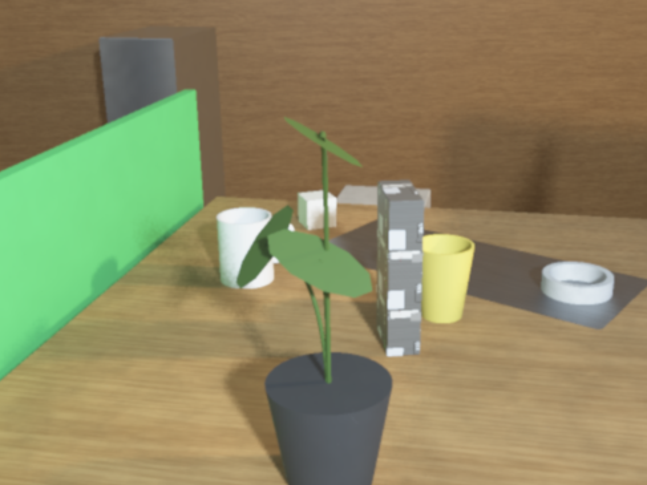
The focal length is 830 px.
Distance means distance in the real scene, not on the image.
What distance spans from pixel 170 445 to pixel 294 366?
0.16 meters

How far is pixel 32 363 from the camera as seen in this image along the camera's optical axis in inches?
37.71

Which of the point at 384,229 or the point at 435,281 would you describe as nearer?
the point at 384,229

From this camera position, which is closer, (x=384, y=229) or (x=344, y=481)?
(x=344, y=481)

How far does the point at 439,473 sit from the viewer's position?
2.438ft

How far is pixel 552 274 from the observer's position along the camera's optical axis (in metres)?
1.15

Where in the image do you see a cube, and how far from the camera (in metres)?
(314, 210), 1.378 metres

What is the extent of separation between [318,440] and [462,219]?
0.82m

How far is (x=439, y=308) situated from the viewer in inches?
40.60

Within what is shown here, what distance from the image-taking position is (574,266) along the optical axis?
45.56 inches

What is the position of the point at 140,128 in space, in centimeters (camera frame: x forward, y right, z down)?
(130.9, -28.5, -17.7)

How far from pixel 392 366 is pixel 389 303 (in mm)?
71

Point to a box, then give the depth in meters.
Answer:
(399, 266), 0.921 meters

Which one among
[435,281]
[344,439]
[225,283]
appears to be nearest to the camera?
[344,439]

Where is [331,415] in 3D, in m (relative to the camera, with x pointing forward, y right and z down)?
(0.656, 0.006, 0.137)

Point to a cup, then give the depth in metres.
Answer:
(445, 277), 1.010 metres

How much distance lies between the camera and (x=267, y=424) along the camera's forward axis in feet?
2.71

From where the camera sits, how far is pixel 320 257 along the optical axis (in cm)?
64.1

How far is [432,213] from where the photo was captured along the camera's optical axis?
146.5 cm

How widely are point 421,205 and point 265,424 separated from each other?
0.935ft
